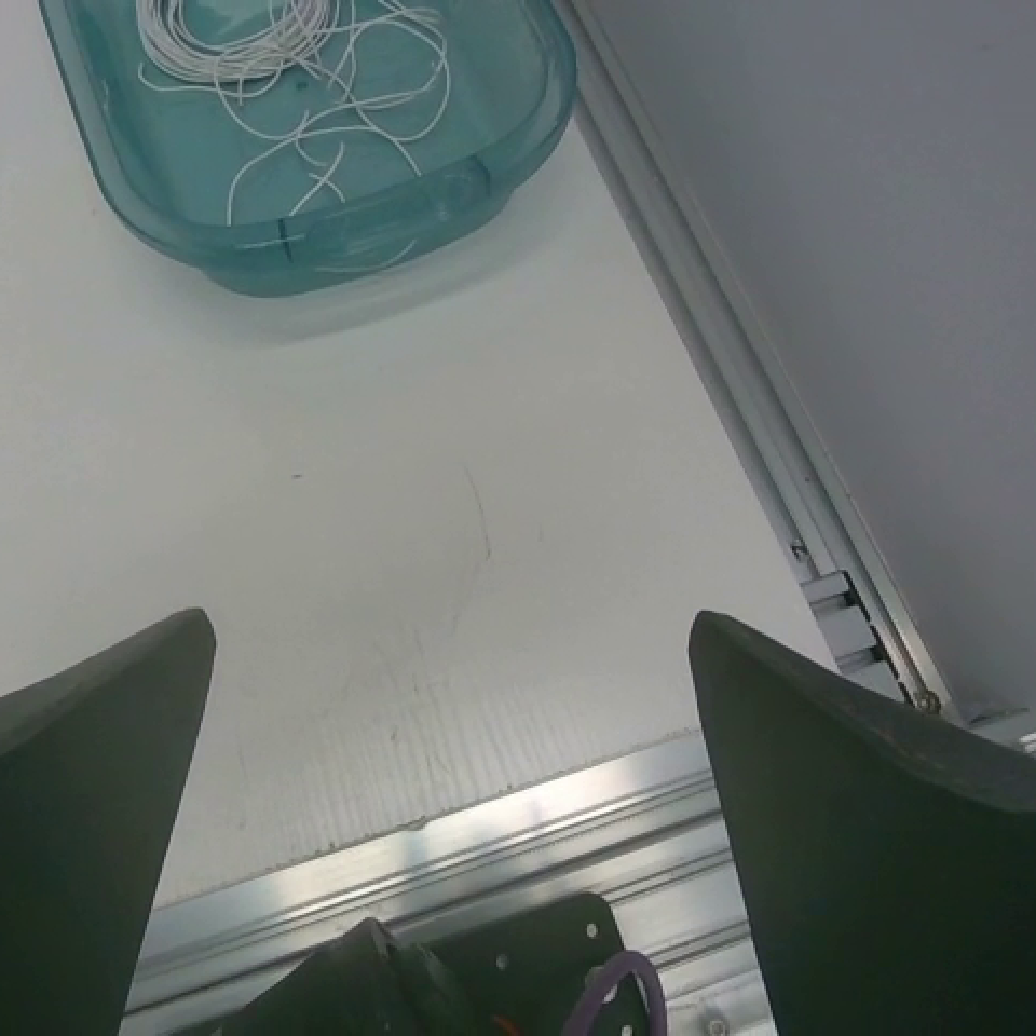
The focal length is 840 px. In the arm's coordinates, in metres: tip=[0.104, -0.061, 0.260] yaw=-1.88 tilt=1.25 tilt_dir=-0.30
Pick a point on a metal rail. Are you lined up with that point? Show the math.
Metal rail: at (771, 432)
Going straight down, the gripper lands at: (460, 768)
Error right in the picture ≈ 0.170 m
Error up in the picture ≈ 0.177 m
Picture right, in the arm's axes = (cos(yaw), sin(yaw)) = (cos(-1.88), sin(-1.88)) = (-0.304, -0.953)
Picture up, in the arm's axes = (-sin(yaw), cos(yaw)) = (0.953, -0.304)
Move = error right × picture right + error up × picture up = 0.170 × (-0.304, -0.953) + 0.177 × (0.953, -0.304) = (0.117, -0.216) m
Target = tip + move = (0.104, -0.061) + (0.117, -0.216) = (0.221, -0.277) m
Distance to move = √(0.117² + (-0.216)²) = 0.246 m
Lined up (within 0.02 m)? 0.246 ≥ 0.02, so no
